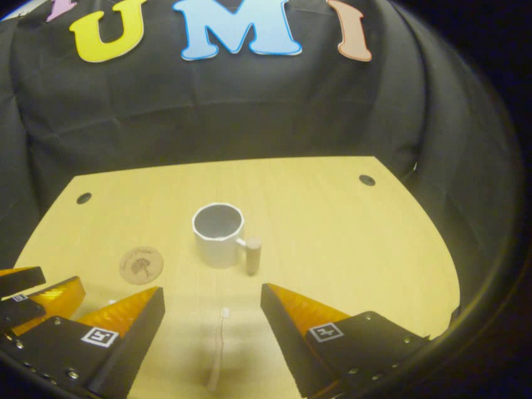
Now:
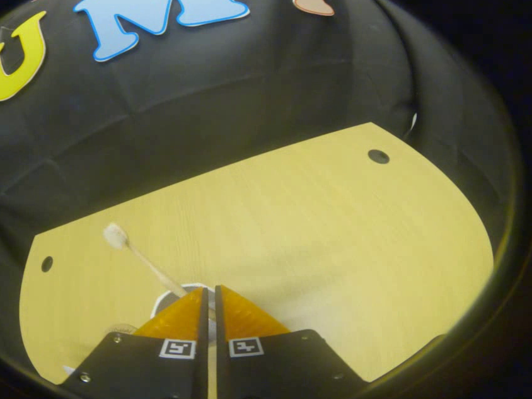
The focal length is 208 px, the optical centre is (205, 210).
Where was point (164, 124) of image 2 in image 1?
[216, 118]
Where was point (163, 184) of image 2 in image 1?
[199, 162]
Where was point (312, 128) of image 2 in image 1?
[324, 149]
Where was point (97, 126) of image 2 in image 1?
[166, 106]
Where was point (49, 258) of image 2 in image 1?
[87, 194]
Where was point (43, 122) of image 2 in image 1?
[122, 89]
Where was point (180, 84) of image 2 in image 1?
[237, 94]
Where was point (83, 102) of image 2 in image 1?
[162, 85]
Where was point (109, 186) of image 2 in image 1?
[157, 153]
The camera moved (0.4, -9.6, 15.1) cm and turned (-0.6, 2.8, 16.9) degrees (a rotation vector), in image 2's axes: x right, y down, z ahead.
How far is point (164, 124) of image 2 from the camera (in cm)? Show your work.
Match in image 1: (216, 118)
Lens distortion: too large to triangulate
Depth by eye ≈ 42.7 cm
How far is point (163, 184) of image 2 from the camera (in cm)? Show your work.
Match in image 1: (199, 162)
Lens distortion: too large to triangulate
Depth by eye ≈ 54.2 cm
